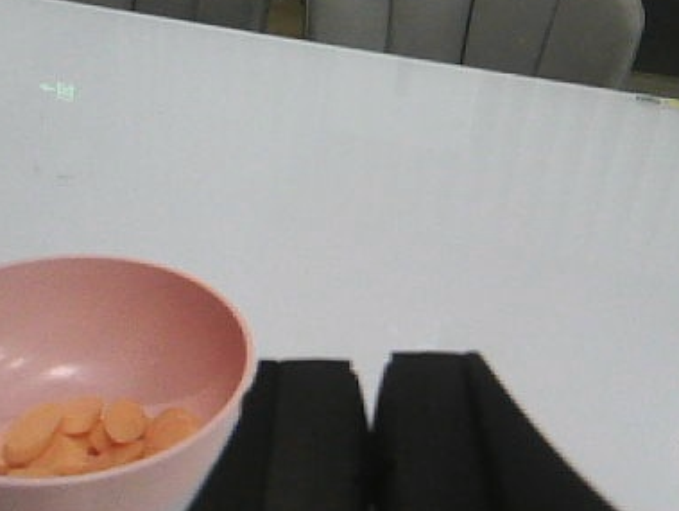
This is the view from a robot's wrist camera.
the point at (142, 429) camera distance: 36 centimetres.
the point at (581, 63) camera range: 120 centimetres.
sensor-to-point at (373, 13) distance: 125 centimetres.
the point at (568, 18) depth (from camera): 121 centimetres.
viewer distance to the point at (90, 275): 39 centimetres.
